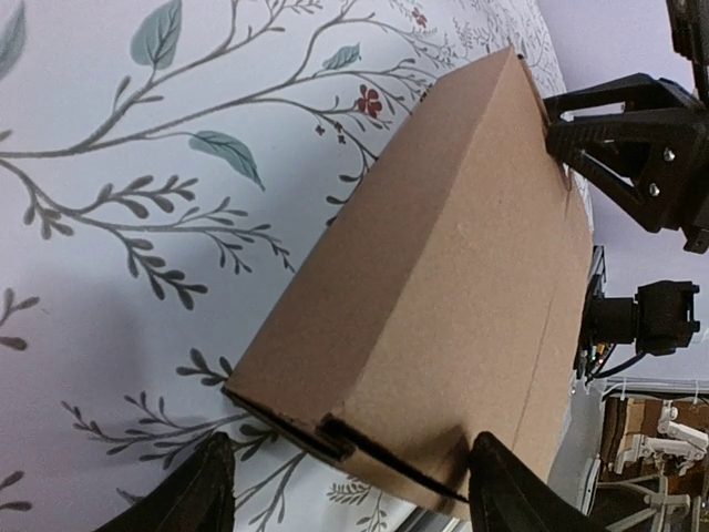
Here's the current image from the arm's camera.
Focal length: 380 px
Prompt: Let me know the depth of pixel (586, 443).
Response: approximately 0.495 m

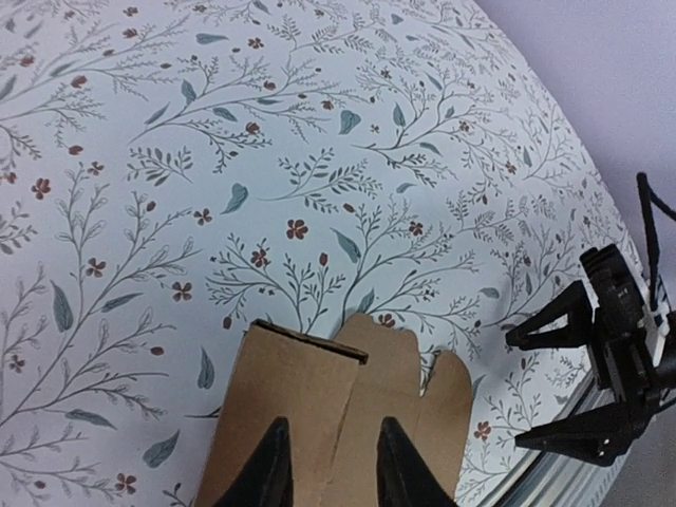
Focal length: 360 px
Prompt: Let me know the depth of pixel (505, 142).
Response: approximately 0.401 m

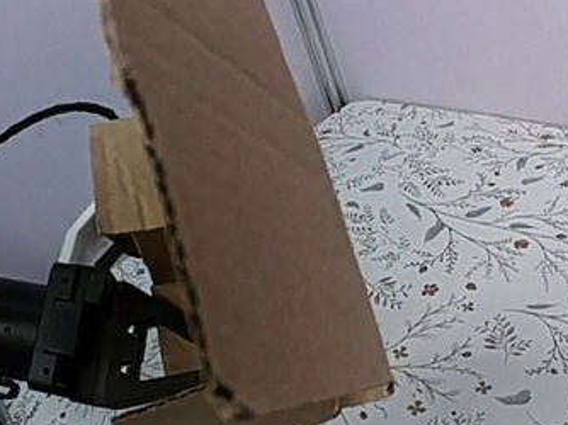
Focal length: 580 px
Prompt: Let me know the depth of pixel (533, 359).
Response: approximately 0.425 m

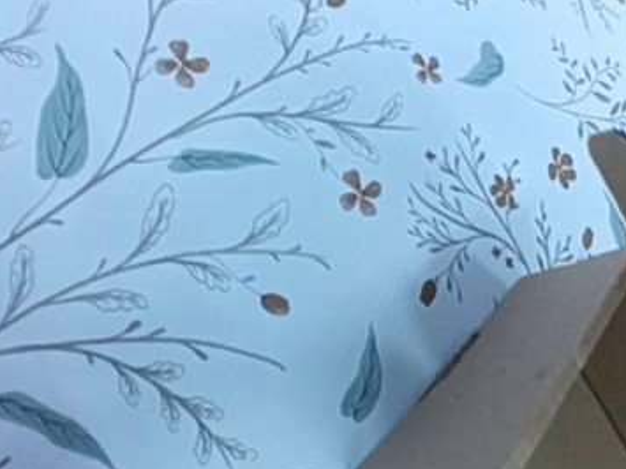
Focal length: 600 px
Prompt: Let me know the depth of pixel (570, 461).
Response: approximately 0.189 m

